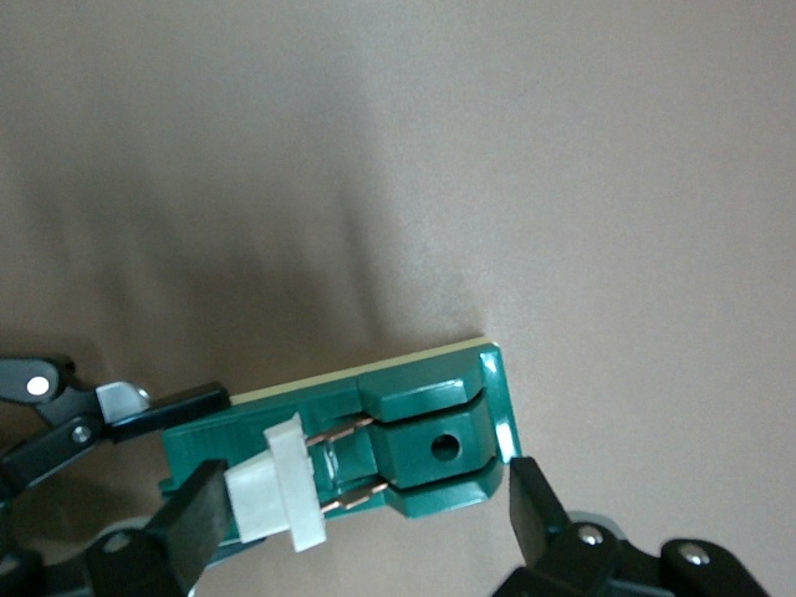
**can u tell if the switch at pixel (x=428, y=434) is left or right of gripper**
With the gripper as reference, the switch at pixel (x=428, y=434) sits to the right.

